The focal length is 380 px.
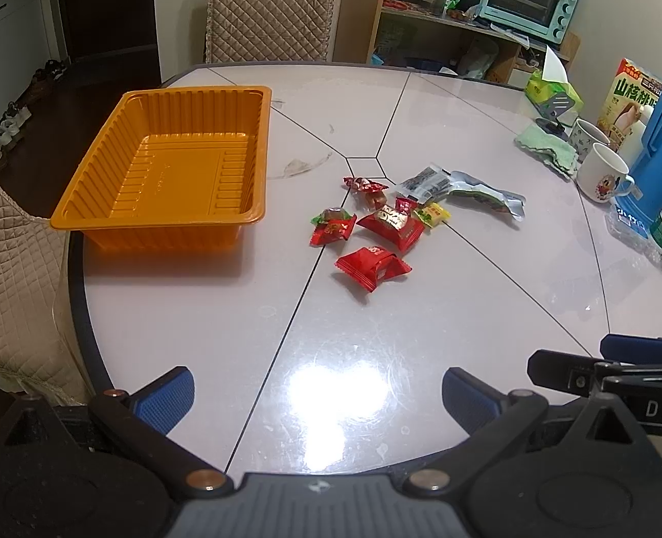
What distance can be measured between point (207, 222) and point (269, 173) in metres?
0.176

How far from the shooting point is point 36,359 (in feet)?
1.864

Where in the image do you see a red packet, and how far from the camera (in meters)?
[372, 267], 0.359 meters

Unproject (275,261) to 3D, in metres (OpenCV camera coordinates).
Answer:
(-0.057, -0.008, 0.386)

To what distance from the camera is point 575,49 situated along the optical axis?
1.139 m

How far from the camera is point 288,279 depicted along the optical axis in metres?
0.373

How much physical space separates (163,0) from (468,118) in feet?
4.082

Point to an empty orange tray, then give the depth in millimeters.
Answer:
[165,169], 447 millimeters

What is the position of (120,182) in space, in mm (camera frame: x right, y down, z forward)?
(-262, -109, 417)

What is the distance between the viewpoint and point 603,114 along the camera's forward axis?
2.182 ft

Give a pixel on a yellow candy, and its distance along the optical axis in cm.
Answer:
[432, 214], 44.2 cm

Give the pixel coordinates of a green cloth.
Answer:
[548, 146]

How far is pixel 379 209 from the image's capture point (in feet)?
1.339

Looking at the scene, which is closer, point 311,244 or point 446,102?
point 311,244

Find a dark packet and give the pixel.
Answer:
[426, 182]

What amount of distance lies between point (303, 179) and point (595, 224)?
0.483 m

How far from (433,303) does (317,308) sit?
0.393 feet

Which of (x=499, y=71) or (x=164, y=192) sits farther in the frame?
(x=499, y=71)

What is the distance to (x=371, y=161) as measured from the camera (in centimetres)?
51.4

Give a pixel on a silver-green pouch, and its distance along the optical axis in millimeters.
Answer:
(487,198), 473 millimeters

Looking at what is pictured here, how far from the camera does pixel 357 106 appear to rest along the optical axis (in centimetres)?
61.1

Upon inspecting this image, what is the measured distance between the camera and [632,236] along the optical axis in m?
0.498

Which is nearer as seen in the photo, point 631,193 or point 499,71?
point 631,193
